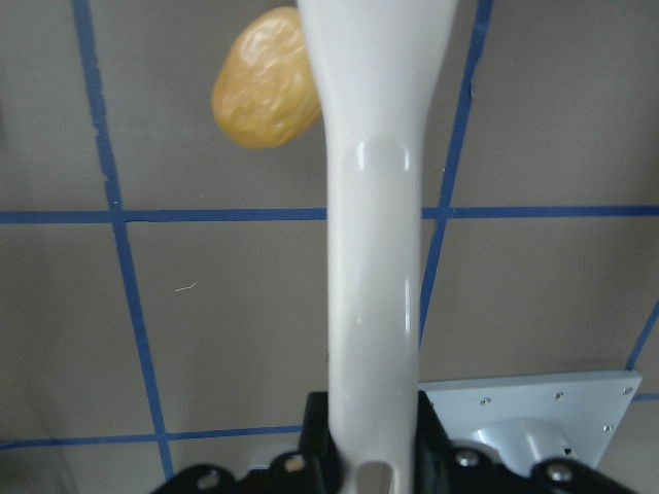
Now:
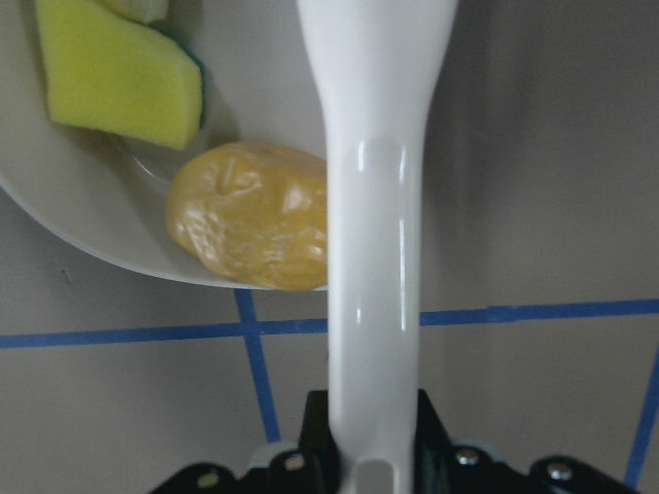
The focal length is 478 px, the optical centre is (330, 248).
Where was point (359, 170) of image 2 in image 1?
moved
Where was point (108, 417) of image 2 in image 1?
out of view
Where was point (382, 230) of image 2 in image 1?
moved
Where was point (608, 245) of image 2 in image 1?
[42, 164]
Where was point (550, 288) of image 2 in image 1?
[10, 197]
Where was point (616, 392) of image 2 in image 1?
[101, 286]
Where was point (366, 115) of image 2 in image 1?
moved
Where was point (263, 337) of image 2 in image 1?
out of view
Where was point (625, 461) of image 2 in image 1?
[133, 344]
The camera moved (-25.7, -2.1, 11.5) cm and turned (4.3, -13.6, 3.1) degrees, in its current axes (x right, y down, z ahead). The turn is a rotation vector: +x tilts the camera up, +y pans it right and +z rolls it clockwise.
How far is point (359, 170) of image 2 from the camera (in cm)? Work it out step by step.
Match in image 1: it moved, so can't triangulate
Depth by eye: about 12.1 cm
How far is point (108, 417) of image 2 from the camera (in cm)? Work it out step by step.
Match in image 1: out of view, so can't triangulate
Depth by eye: about 32.4 cm
